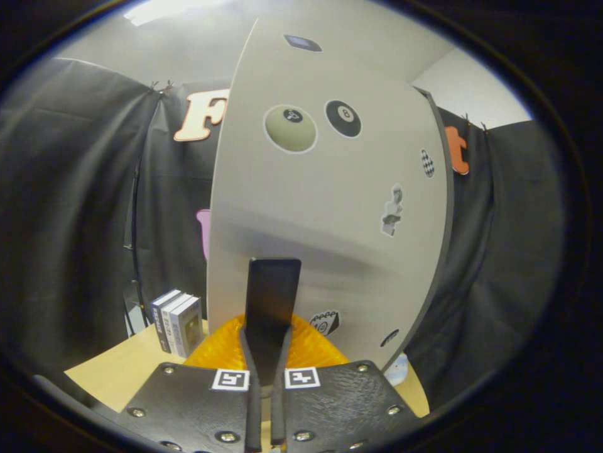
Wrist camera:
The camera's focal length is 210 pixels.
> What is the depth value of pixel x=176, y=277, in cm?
70.5 cm
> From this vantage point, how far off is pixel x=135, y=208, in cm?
65.0 cm
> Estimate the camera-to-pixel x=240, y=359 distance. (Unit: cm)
7.6 cm
